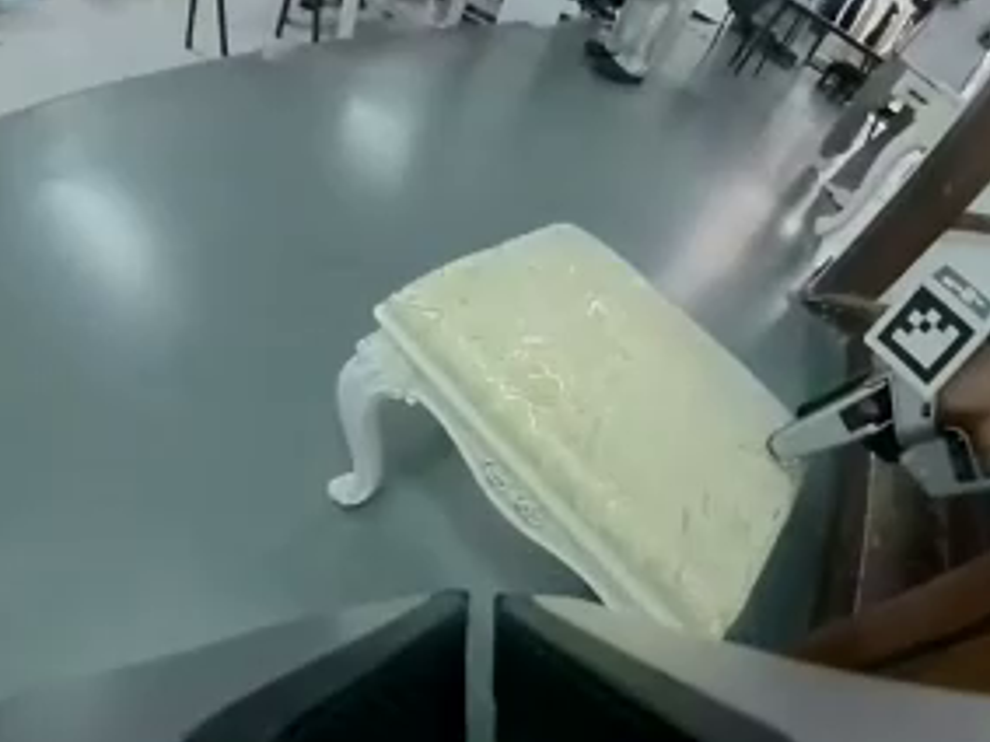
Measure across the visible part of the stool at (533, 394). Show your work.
Physical span ≈ 38.0 cm
Endpoints: (370, 333), (796, 493)
Span in pixels = √((796 − 370)² + (493 − 333)²) = 455 px
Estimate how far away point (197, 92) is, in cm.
122.9
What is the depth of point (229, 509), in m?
0.636
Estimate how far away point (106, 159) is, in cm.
96.8
